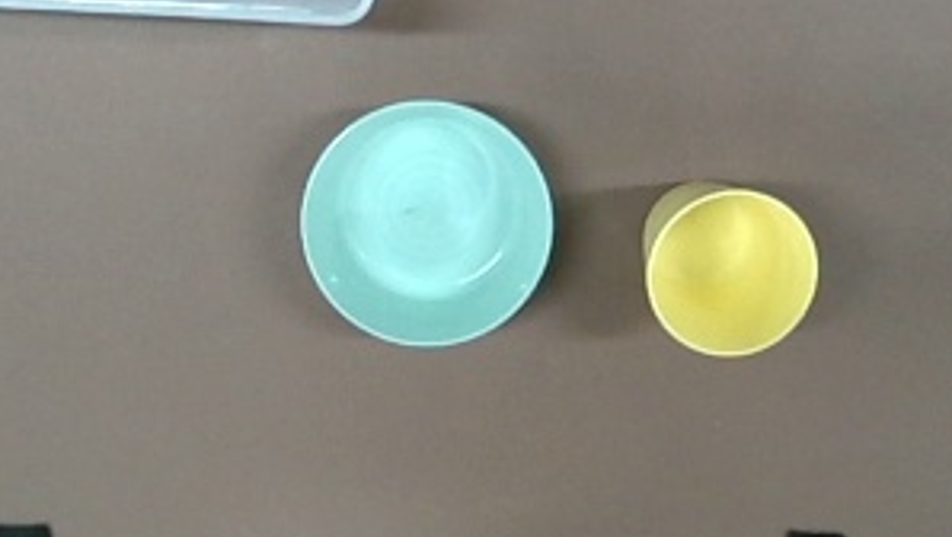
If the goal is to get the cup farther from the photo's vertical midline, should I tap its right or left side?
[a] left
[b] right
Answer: [a] left
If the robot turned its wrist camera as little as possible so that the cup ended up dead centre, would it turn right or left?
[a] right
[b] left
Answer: [a] right
